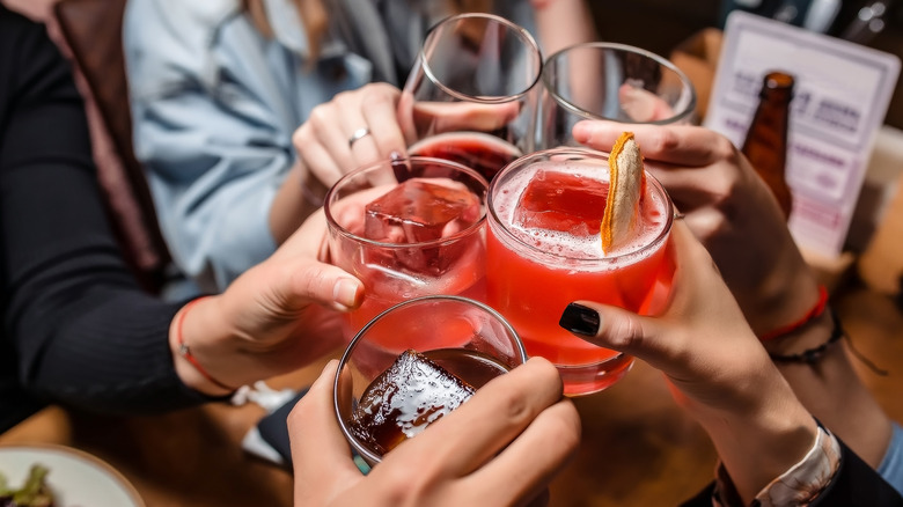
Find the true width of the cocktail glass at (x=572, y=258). 3.3 inches
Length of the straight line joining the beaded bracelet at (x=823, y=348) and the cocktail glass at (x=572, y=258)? 10.0 inches
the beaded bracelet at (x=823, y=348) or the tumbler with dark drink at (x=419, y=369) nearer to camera the tumbler with dark drink
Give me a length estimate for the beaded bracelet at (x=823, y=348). 2.9 inches
